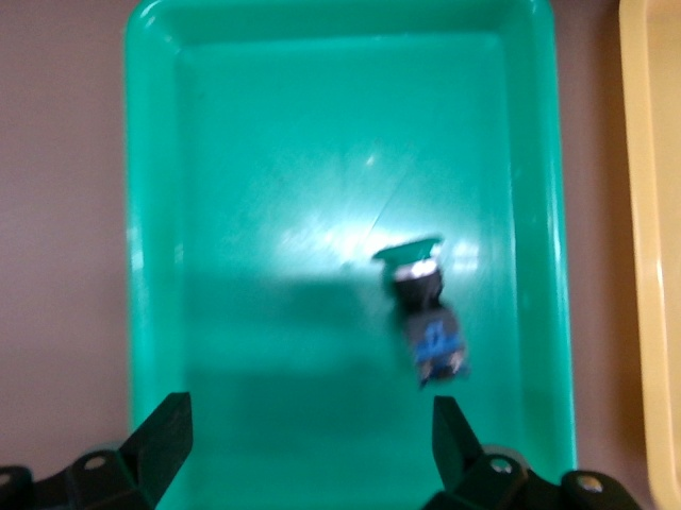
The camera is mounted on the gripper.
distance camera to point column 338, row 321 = 0.257 m
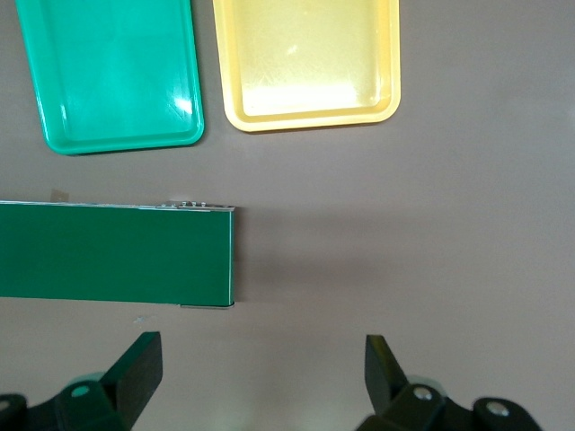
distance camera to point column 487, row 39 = 0.521 m
